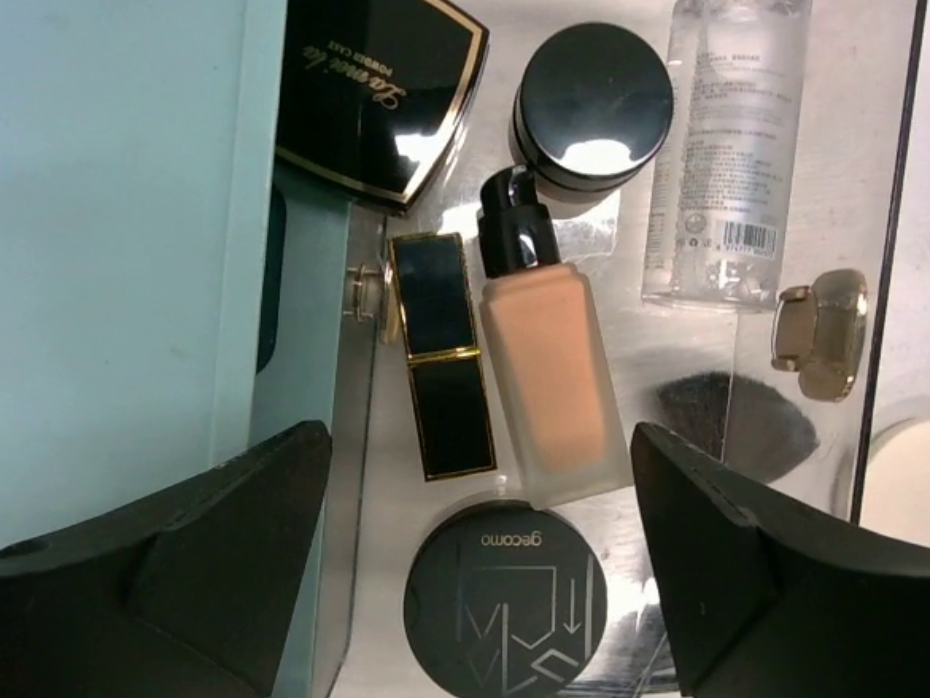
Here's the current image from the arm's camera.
Prompt: Two claims: the gold clasp is to the left of the angular black compact at (375, 77), or the gold clasp is to the right of the angular black compact at (375, 77), from the camera's view. Which direction appears in the true claim: right or left?
Response: Right

Prompt: For someone standing across from the camera and looking straight back at it, is the black jar to the left or right of the gold clasp?
Response: Right

Prompt: Were the wrist camera rolled upside down about its lens axis, would the black jar show up to the left or right of the angular black compact at (375, 77)?
Response: Left

Prompt: Reading the image line by line, starting at the top like a page of text, which of the angular black compact at (375, 77) or the black round compact at (506, 601) comes earlier?
Response: The angular black compact

